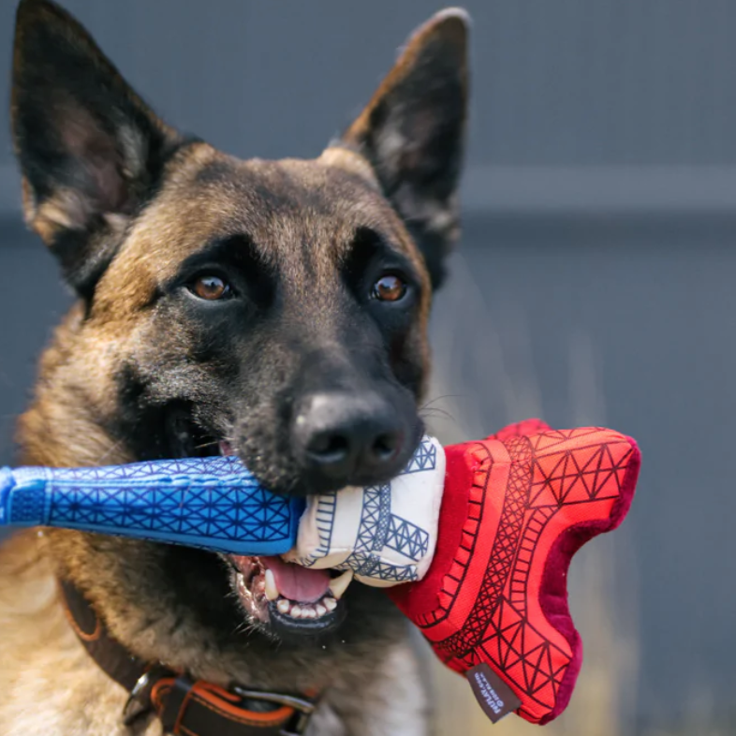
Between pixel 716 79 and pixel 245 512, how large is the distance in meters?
3.58

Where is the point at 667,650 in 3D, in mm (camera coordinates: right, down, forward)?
(1211, 1144, 4777)

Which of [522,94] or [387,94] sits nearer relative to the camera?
[387,94]

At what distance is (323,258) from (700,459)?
304cm

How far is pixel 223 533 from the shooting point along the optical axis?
5.79 feet

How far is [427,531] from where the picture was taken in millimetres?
1815

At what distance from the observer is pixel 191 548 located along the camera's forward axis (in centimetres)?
207

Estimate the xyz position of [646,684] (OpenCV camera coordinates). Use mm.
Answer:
(1122, 1274, 4752)

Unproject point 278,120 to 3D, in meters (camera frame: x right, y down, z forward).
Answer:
(-0.34, -0.94, 4.44)

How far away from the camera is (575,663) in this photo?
1709mm

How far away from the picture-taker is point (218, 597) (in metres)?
2.06

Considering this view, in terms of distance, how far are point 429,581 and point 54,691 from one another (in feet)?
2.46

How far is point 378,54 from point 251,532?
10.2 feet

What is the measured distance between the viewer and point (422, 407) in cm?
248

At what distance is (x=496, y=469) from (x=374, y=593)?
0.54 metres

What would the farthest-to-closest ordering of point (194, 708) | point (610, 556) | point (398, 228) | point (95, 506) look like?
point (610, 556)
point (398, 228)
point (194, 708)
point (95, 506)

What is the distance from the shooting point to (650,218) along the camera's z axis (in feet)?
15.2

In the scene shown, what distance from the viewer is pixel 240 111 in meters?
4.39

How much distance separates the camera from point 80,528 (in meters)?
1.71

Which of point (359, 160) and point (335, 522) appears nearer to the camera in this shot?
point (335, 522)

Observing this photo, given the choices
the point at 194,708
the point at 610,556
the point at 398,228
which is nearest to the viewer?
the point at 194,708

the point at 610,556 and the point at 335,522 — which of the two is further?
the point at 610,556

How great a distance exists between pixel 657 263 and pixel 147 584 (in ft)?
10.3
